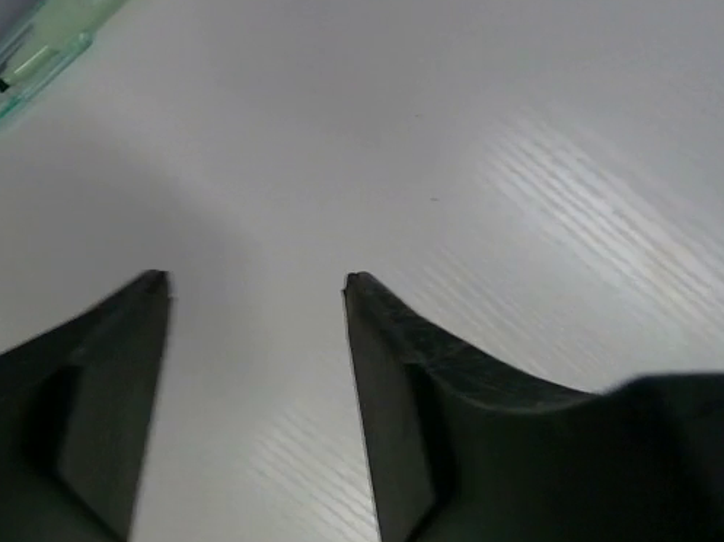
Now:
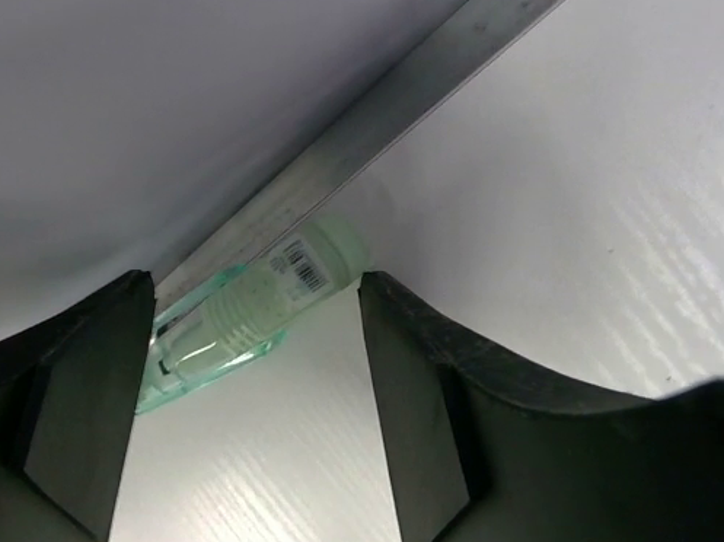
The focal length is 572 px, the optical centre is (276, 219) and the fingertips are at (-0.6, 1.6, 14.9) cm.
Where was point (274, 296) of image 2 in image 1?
out of view
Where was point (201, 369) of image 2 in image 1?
[34, 73]
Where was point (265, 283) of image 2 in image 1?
out of view
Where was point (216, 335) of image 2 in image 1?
[45, 38]
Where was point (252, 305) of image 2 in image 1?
[71, 6]
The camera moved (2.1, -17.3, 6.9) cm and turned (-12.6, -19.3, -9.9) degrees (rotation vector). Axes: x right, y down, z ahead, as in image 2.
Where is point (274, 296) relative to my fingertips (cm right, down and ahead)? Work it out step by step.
Match in image 1: out of view, so can't triangulate
Depth by eye ≈ 15.6 cm
Right of the camera = (x - centre x) × depth / focal length = (274 - 276) × 15.6 / 572 = -0.1 cm
Down from the camera = (y - centre y) × depth / focal length = (296 - 219) × 15.6 / 572 = 2.1 cm
Offset = (right, down, depth) - fingertips = (-0.1, 2.1, 15.6) - (-0.6, 1.6, 14.9) = (0.5, 0.5, 0.7) cm
Between the fingers? yes
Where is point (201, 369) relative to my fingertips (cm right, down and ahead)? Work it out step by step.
Match in image 1: (34, 73)
Lens distortion: small
Without the rotation = (34, 73) rotated by (12.6, 19.3, 9.9) degrees = (267, -79)
Parallax in y = -79 - 369 = -448 px
Pixels from centre = -79 - 219 = -298 px
Depth = (focal length × move down - pixels from centre × move ahead) / parallax = (572 × (-17.3) - (-298) × 6.9) / (-448) = (-9895.6 - (-2056.2)) / (-448) = -7839.4 / (-448) = 17.5 cm
Right of the camera = (x - centre x) × depth / focal length = (201 - 276) × 17.5 / 572 = -2.3 cm
Down from the camera = (y - centre y) × depth / focal length = (369 - 219) × 17.5 / 572 = 4.6 cm
Offset = (right, down, depth) - fingertips = (-2.3, 4.6, 17.5) - (-0.6, 1.6, 14.9) = (-1.7, 3.0, 2.6) cm
Between the fingers? no
